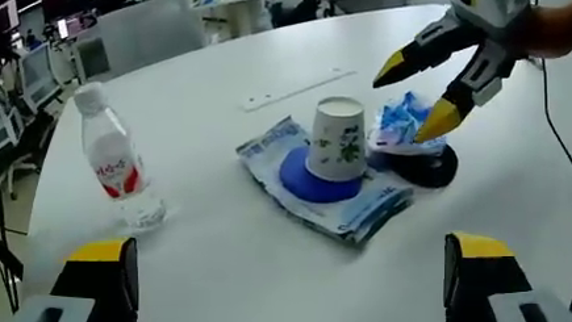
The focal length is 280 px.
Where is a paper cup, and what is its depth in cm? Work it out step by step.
Pixel: (338, 141)
Endpoints: (336, 97), (336, 182)
Apparent size = 182 - 97 = 85 px
True size ≈ 9.5 cm
Distance = focal length · true size / apparent size = 280 · 9.5 / 85 = 31.3 cm
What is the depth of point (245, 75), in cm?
68.6
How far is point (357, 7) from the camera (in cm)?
259.7
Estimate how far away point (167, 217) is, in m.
0.302
